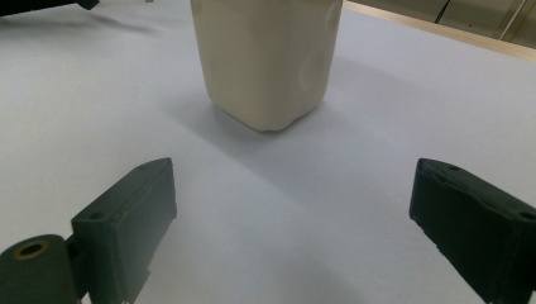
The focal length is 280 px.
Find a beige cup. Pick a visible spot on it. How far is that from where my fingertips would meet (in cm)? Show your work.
Where the fingertips would meet: pixel (289, 167), depth ~ 11.2 cm
Beige cup: pixel (267, 39), depth ~ 15.2 cm
Ahead = object depth - fingertip depth = 15.2 - 11.2 = 4.0 cm
Right of the fingertips ~ -0.9 cm
Down from the fingertips ~ -6.8 cm
Distance = sqrt(ahead**2 + right**2 + down**2) = sqrt(4.0**2 + (-0.9)**2 + (-6.8)**2) = 7.9 cm
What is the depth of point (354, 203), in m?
0.167
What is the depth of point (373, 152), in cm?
19.7
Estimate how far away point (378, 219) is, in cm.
15.9
